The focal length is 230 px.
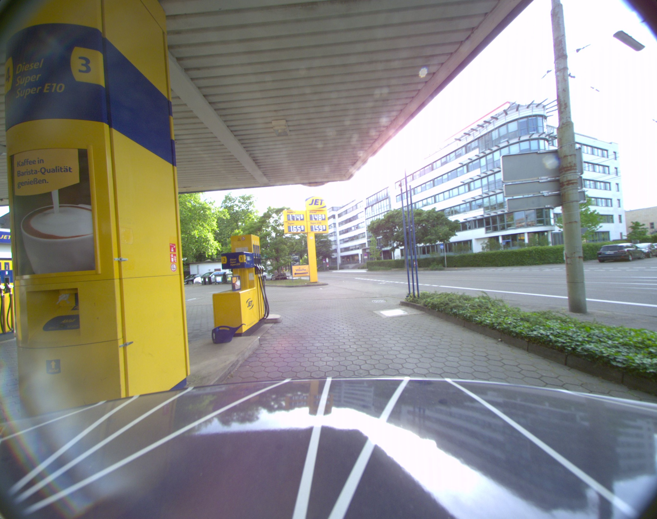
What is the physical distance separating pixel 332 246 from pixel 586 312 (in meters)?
63.4

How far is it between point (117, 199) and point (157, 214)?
443 mm

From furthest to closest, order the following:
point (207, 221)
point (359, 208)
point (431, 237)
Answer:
point (359, 208), point (207, 221), point (431, 237)

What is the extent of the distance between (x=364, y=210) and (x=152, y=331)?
2666 inches

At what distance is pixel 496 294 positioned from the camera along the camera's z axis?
10574 millimetres

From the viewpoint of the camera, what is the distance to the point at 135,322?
2146mm

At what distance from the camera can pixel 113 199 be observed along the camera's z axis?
79.3 inches

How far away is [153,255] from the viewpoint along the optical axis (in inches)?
95.0

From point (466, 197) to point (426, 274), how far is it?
69.3 ft

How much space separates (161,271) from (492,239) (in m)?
38.7

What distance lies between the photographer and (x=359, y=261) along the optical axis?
233 ft

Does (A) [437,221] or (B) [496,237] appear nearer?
(A) [437,221]

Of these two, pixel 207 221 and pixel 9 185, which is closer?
pixel 9 185

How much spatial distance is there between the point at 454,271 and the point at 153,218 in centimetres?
2958

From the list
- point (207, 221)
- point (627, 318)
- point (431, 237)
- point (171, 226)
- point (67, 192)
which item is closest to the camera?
point (67, 192)

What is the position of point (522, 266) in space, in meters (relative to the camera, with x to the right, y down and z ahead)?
(20.11, 0.51, 24.07)

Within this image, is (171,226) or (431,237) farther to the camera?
(431,237)

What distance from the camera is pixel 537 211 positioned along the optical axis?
20.4 feet

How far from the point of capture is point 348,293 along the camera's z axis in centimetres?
1409

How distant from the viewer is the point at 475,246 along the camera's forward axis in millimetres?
37017

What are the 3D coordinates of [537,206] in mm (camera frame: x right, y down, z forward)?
(5621, -1494, 6236)

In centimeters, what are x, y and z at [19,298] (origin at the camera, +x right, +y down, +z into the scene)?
(-235, 27, 175)

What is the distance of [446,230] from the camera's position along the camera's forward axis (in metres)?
28.3
